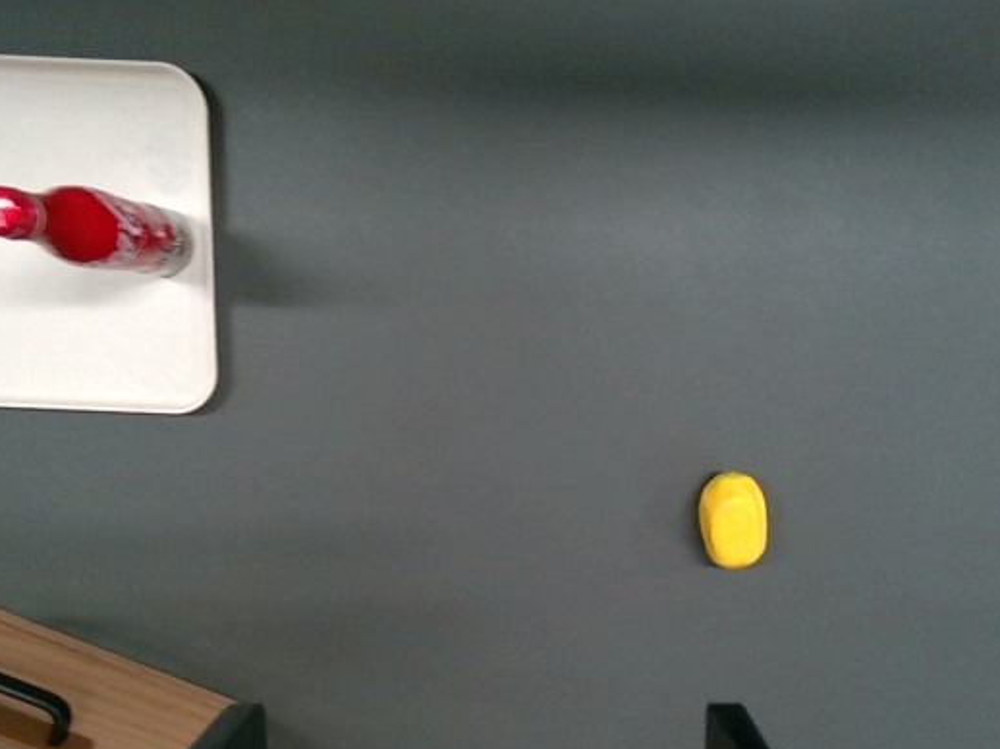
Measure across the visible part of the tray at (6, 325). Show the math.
True size ≈ 26.9 cm
Edges: (56, 58), (56, 408)
Size in pixels = 408 - 58 = 350 px
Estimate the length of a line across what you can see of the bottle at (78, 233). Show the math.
True size ≈ 4.9 cm
Edges: (71, 262), (90, 187)
Size in pixels = √((90 - 71)² + (262 - 187)²) = 77 px
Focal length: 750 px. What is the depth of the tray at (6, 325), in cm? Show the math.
Depth = focal length · true size / size in pixels = 750 · 26.9 / 350 = 57.6 cm
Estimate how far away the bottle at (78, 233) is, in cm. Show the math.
Depth = focal length · true size / size in pixels = 750 · 4.9 / 77 = 47.7 cm
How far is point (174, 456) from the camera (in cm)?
61.9
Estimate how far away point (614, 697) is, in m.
0.661
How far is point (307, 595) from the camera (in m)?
0.643
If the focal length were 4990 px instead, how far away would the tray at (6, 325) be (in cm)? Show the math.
Depth = focal length · true size / size in pixels = 4990 · 26.9 / 350 = 383.5 cm
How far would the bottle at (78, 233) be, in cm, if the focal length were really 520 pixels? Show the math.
Depth = focal length · true size / size in pixels = 520 · 4.9 / 77 = 33.1 cm
